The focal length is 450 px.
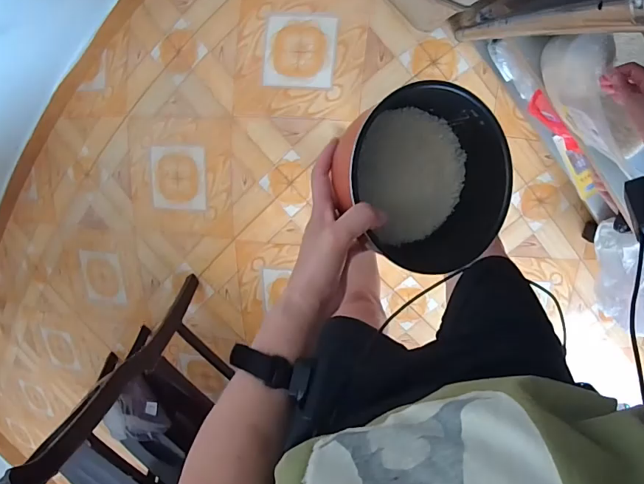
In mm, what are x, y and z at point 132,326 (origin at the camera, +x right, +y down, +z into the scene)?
(-702, 289, 1516)

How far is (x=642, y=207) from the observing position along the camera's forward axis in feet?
1.188

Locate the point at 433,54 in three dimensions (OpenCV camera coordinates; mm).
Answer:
(261, -479, 1064)

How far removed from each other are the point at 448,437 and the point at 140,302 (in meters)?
1.409

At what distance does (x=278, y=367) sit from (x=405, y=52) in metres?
0.929

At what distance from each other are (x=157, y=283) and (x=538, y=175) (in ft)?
4.060

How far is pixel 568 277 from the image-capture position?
4.041 ft

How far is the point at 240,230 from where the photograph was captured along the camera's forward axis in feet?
4.313

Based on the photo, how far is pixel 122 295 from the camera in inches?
58.92

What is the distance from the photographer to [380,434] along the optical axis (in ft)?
0.955

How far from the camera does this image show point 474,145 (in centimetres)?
49.6

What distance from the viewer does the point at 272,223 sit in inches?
50.76

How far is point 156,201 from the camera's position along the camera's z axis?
4.321 feet

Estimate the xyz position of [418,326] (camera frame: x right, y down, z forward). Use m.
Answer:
(0.289, 0.259, 1.344)

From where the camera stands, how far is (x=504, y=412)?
0.258m
